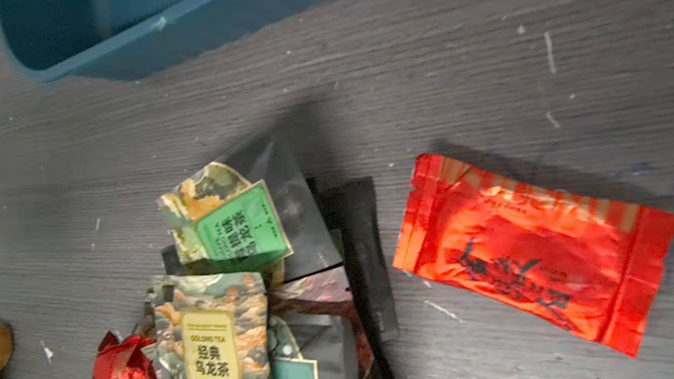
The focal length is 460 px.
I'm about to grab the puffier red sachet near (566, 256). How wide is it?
Probably around 0.048 meters.
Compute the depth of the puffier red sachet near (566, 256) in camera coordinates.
Roughly 0.187 meters.
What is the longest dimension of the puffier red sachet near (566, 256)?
That's around 0.106 meters.
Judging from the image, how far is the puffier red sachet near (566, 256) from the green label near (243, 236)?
It comes to 0.156 meters.
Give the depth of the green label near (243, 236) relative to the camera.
Somewhere near 0.238 meters.
